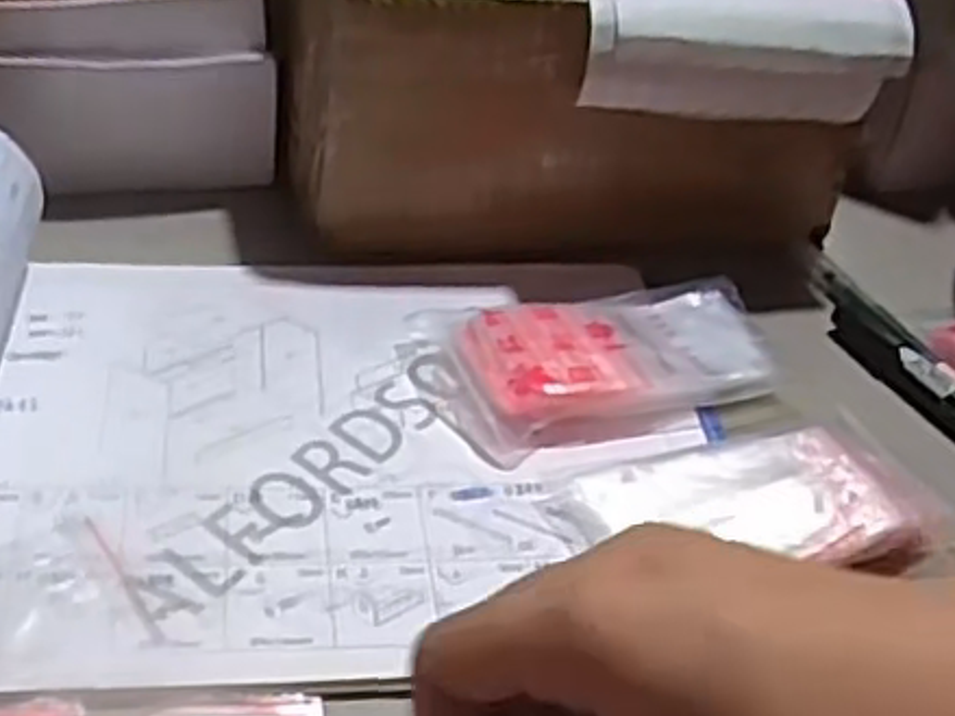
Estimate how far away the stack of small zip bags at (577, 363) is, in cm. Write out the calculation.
Edges: (433, 404), (751, 324)
Actual size ≈ 12.7 cm
Size in pixels = √((751 - 433)² + (404 - 324)²) = 328 px
Focal length ≈ 1220 px
Distance = focal length × actual size / size in pixels = 1220 × 12.7 / 328 = 47.2 cm
